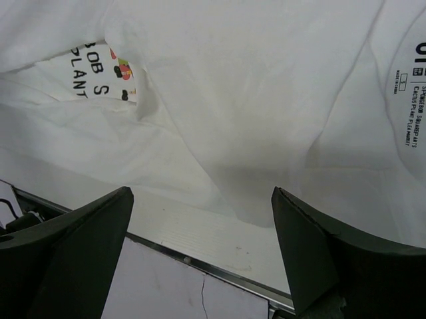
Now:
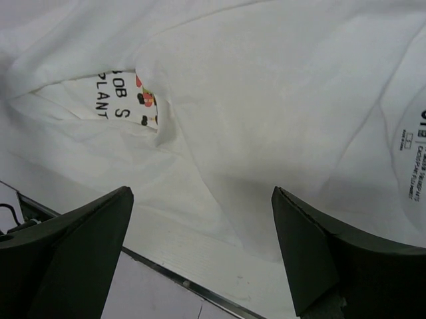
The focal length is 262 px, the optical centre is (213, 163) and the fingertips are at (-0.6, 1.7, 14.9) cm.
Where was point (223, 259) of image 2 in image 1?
[220, 232]
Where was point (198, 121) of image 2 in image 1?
[177, 87]
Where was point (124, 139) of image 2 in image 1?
[106, 118]
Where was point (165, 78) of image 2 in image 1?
[136, 42]
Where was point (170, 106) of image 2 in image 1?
[146, 74]
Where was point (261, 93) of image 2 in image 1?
[241, 46]
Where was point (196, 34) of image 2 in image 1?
out of view
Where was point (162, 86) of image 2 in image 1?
[134, 51]
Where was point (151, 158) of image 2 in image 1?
[136, 134]
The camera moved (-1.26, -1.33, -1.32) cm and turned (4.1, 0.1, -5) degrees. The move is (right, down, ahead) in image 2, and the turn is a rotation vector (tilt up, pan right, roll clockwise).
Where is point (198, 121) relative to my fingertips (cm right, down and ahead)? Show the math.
In image 1: (177, 87)
Lens distortion: small
With the camera's turn undone = (177, 87) rotated by (-4.1, -0.1, 5) degrees = (183, 104)
Disparity in y = 104 - 121 = -17 px
Pixels from centre = 104 - 163 = -59 px
Depth = (focal length * move down - pixels from centre * move ahead) / disparity = (262 * (-1.33) - (-59) * (-1.32)) / (-17) = (-348.46 - 77.88) / (-17) = -426.34 / (-17) = 25.1 cm
Right of the camera = (x - centre x) * depth / focal length = (198 - 213) * 25.1 / 262 = -1.4 cm
Down from the camera = (y - centre y) * depth / focal length = (121 - 163) * 25.1 / 262 = -4.0 cm
From the fingertips = (right, down, depth) - fingertips = (-1.4, -4.0, 25.1) - (-0.6, 1.7, 14.9) = (-0.8, -5.7, 10.2) cm
Between the fingers? no
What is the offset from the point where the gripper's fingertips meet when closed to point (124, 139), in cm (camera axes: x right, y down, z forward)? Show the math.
In image 1: (106, 118)
Lens distortion: small
With the camera's turn undone = (106, 118) rotated by (-4.1, -0.1, 5) degrees = (110, 128)
Disparity in x = 110 - 124 = -14 px
Pixels from centre = 110 - 213 = -103 px
Depth = (focal length * move right - pixels from centre * move ahead) / disparity = (262 * (-1.26) - (-103) * (-1.32)) / (-14) = (-330.12 - 135.96) / (-14) = -466.08 / (-14) = 33.3 cm
Right of the camera = (x - centre x) * depth / focal length = (124 - 213) * 33.3 / 262 = -11.3 cm
Down from the camera = (y - centre y) * depth / focal length = (139 - 163) * 33.3 / 262 = -3.1 cm
From the fingertips = (right, down, depth) - fingertips = (-11.3, -3.1, 33.3) - (-0.6, 1.7, 14.9) = (-10.7, -4.8, 18.4) cm
Between the fingers? no
